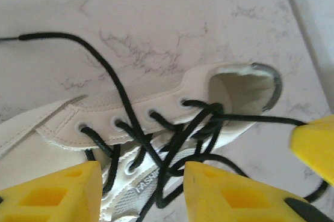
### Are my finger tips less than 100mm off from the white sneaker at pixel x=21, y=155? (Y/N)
Y

